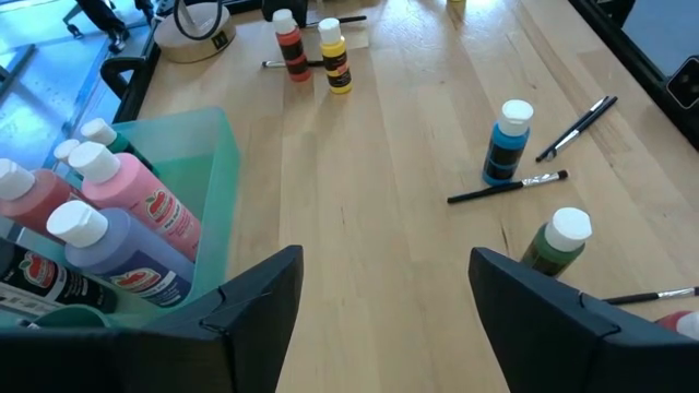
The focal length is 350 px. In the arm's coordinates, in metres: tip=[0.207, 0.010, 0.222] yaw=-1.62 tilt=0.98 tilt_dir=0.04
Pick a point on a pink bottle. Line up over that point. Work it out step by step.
Pink bottle: at (122, 186)
Where the gripper would land: (403, 382)
Offset right in the picture ~ -0.214 m
Offset up in the picture ~ 0.129 m
Picture right, in the arm's axes = (cos(yaw), sin(yaw)) = (cos(-1.62), sin(-1.62)) = (-0.049, -0.999)
Picture up, in the arm's axes = (-sin(yaw), cos(yaw)) = (0.999, -0.049)
Move = offset right * picture right + offset up * picture up = -0.214 * (-0.049, -0.999) + 0.129 * (0.999, -0.049) = (0.139, 0.207) m
New position = tip + move = (0.207, 0.010) + (0.139, 0.207) = (0.346, 0.217) m
Distance to move = sqrt(0.139**2 + 0.207**2) = 0.249 m
Lined up before the move (within 0.02 m)? 0.249 >= 0.02, so no
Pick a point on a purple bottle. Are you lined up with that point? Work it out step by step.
Purple bottle: at (115, 249)
Where the gripper would land: (403, 382)
Offset right in the picture ~ -0.199 m
Offset up in the picture ~ 0.071 m
Picture right, in the arm's axes = (cos(yaw), sin(yaw)) = (cos(-1.62), sin(-1.62)) = (-0.049, -0.999)
Picture up, in the arm's axes = (-sin(yaw), cos(yaw)) = (0.999, -0.049)
Move = offset right * picture right + offset up * picture up = -0.199 * (-0.049, -0.999) + 0.071 * (0.999, -0.049) = (0.081, 0.195) m
New position = tip + move = (0.207, 0.010) + (0.081, 0.195) = (0.288, 0.205) m
Distance to move = sqrt(0.081**2 + 0.195**2) = 0.211 m
Lined up (within 0.02 m)? 0.211 >= 0.02, so no
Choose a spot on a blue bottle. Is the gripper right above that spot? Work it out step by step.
Blue bottle: at (510, 129)
Where the gripper would land: (403, 382)
Offset right in the picture ~ 0.118 m
Offset up in the picture ~ 0.195 m
Picture right, in the arm's axes = (cos(yaw), sin(yaw)) = (cos(-1.62), sin(-1.62)) = (-0.049, -0.999)
Picture up, in the arm's axes = (-sin(yaw), cos(yaw)) = (0.999, -0.049)
Move = offset right * picture right + offset up * picture up = 0.118 * (-0.049, -0.999) + 0.195 * (0.999, -0.049) = (0.189, -0.127) m
New position = tip + move = (0.207, 0.010) + (0.189, -0.127) = (0.396, -0.117) m
Distance to move = sqrt(0.189**2 + (-0.127)**2) = 0.228 m
Lined up (within 0.02 m)? 0.228 >= 0.02, so no
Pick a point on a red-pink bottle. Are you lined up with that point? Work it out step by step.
Red-pink bottle: at (35, 191)
Where the gripper would land: (403, 382)
Offset right in the picture ~ -0.291 m
Offset up in the picture ~ 0.129 m
Picture right, in the arm's axes = (cos(yaw), sin(yaw)) = (cos(-1.62), sin(-1.62)) = (-0.049, -0.999)
Picture up, in the arm's axes = (-sin(yaw), cos(yaw)) = (0.999, -0.049)
Move = offset right * picture right + offset up * picture up = -0.291 * (-0.049, -0.999) + 0.129 * (0.999, -0.049) = (0.143, 0.284) m
New position = tip + move = (0.207, 0.010) + (0.143, 0.284) = (0.350, 0.294) m
Distance to move = sqrt(0.143**2 + 0.284**2) = 0.318 m
Lined up (within 0.02 m)? 0.318 >= 0.02, so no
